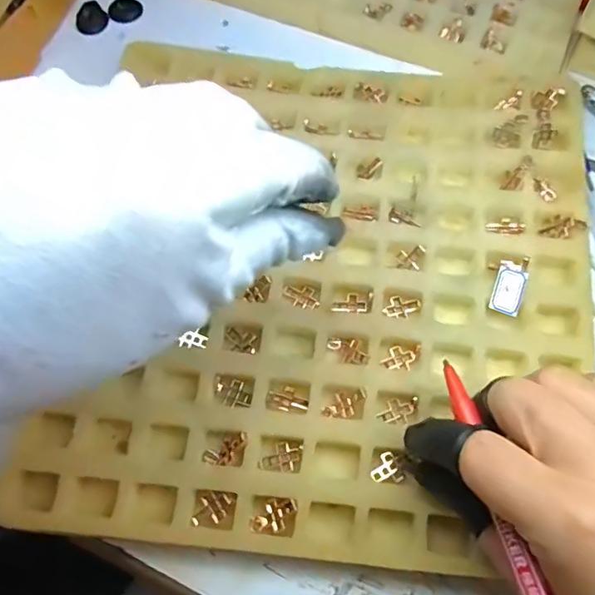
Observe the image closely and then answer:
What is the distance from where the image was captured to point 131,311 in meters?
0.13

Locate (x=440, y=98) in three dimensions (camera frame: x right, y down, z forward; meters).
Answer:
(0.081, -0.112, 0.305)

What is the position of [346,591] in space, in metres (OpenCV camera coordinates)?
(0.021, 0.126, 0.222)

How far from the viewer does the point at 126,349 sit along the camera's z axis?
0.14 m

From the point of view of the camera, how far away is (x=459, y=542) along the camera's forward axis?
22.1cm

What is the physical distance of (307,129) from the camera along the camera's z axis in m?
0.31

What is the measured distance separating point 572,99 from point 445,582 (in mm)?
256

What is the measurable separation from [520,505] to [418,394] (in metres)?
0.08

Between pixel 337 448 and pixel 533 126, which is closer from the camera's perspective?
pixel 337 448

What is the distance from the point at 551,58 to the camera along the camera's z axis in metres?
0.32

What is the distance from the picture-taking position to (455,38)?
326 mm

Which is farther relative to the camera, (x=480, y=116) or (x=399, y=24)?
(x=399, y=24)

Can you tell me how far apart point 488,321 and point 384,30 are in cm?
19.3

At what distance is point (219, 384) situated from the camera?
0.824 feet

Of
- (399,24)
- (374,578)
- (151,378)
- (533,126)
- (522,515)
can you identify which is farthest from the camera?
(399,24)

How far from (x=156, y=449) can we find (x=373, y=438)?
0.320 ft

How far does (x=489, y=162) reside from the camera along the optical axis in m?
0.29

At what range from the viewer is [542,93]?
0.974 ft

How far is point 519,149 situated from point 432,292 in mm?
99

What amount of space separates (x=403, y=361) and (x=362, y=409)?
0.110 feet

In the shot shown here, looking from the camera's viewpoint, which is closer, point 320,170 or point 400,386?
point 320,170

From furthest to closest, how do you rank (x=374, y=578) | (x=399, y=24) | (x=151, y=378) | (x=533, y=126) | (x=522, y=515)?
(x=399, y=24) → (x=533, y=126) → (x=151, y=378) → (x=374, y=578) → (x=522, y=515)

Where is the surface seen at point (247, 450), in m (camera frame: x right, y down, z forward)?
(-0.022, 0.067, 0.233)
